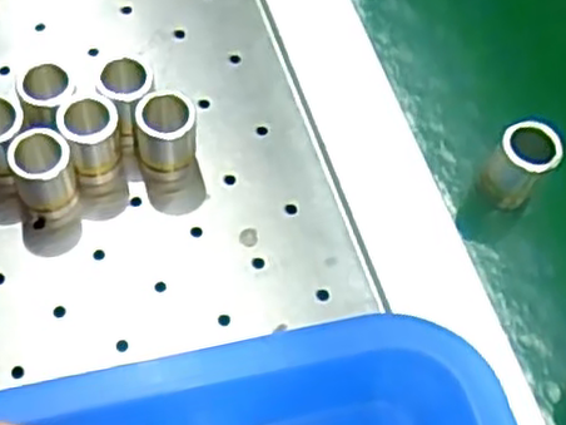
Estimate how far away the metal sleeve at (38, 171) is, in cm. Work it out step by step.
Opposite edges: (32, 128), (55, 226)
Real span ≈ 3.9 cm
Span in pixels = √((55 - 32)² + (226 - 128)²) = 101 px
Focal length ≈ 830 px
Depth = focal length × real span / span in pixels = 830 × 3.9 / 101 = 32.0 cm
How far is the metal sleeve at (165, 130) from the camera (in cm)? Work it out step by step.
Opposite edges: (165, 90), (165, 182)
Real span ≈ 3.6 cm
Span in pixels = 182 - 90 = 92 px
Depth = focal length × real span / span in pixels = 830 × 3.6 / 92 = 32.5 cm
